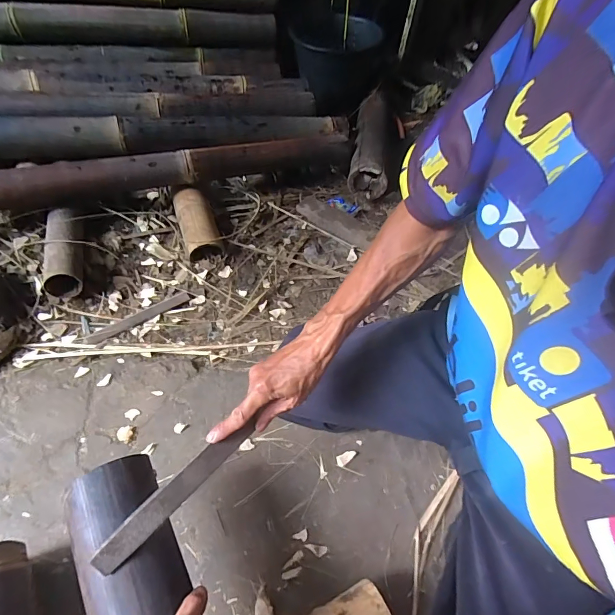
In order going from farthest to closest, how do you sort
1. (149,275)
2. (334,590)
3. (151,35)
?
(151,35) → (149,275) → (334,590)

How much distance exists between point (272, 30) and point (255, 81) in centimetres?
20.9

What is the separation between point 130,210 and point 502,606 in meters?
0.865

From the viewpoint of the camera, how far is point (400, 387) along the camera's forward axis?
0.479m

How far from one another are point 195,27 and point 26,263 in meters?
0.772

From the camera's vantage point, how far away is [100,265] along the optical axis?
774 mm

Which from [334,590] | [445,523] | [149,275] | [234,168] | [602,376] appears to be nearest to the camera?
[602,376]

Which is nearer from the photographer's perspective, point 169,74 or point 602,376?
point 602,376

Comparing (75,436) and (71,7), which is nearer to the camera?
(75,436)

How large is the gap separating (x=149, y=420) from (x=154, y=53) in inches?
37.56

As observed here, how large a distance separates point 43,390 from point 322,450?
45.3cm

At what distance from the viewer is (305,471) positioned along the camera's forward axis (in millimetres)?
583

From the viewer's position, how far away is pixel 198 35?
3.464 feet

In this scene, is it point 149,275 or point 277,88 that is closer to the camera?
point 149,275

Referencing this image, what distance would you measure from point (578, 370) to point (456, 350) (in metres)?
0.117

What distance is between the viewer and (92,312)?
0.739 meters

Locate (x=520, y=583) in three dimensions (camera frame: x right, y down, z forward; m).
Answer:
(0.178, 0.230, 0.323)

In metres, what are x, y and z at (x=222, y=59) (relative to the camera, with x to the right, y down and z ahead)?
(-0.231, -0.677, 1.055)

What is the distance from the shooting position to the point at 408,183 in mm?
380

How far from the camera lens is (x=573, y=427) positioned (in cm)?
23.7

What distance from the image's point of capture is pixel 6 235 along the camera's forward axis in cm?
78.5

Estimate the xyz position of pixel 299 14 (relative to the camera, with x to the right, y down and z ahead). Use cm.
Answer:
(-2.3, -85.7, 113.1)

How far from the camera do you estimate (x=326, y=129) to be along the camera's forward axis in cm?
100.4
